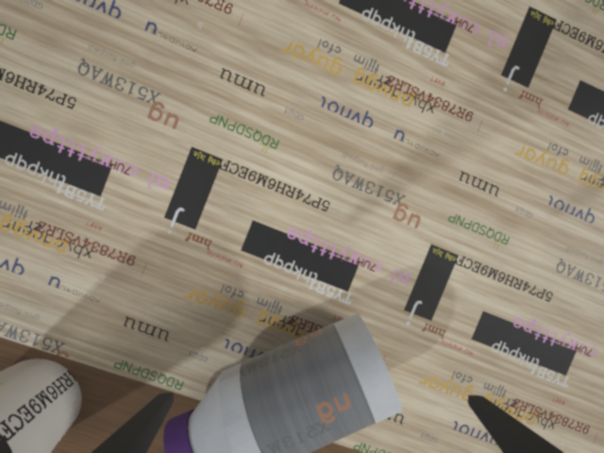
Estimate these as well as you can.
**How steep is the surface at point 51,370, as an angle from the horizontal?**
Approximately 85°

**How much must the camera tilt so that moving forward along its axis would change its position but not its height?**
Approximately 85°

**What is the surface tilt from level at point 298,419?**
Approximately 6°

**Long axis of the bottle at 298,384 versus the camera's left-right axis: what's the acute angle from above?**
Approximately 22°

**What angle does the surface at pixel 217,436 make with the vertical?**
Approximately 52°

